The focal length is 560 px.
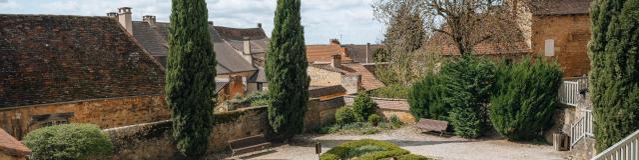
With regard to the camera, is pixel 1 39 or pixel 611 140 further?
pixel 1 39

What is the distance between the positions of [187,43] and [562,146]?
42.4 feet

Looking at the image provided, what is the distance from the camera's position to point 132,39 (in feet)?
77.2

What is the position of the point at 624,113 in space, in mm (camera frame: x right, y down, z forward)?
(6926, 760, 12695)

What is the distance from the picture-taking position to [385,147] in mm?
16875

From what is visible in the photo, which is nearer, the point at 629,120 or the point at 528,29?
the point at 629,120

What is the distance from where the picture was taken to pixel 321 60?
51.8m

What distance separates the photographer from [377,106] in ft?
83.7

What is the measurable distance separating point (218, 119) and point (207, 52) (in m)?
2.81

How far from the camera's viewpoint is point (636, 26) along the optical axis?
1263cm

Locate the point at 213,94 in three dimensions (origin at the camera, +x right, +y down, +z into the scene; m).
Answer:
(-3.78, 0.51, 19.88)

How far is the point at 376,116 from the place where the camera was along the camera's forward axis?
975 inches

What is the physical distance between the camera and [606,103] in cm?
1302

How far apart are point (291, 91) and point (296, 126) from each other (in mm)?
1420

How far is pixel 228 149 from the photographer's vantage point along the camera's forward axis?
70.1 feet

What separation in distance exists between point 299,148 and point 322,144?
1.05 metres

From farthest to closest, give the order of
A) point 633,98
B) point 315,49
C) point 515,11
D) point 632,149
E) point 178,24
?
point 315,49, point 515,11, point 178,24, point 633,98, point 632,149

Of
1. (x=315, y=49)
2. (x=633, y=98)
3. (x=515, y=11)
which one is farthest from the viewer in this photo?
(x=315, y=49)

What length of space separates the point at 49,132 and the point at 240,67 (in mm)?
31581

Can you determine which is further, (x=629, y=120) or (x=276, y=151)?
(x=276, y=151)

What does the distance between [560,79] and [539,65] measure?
2.77ft

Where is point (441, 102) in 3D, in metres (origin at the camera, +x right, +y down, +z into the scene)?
(4.87, 0.90, 22.28)

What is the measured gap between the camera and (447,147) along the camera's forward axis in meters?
19.8
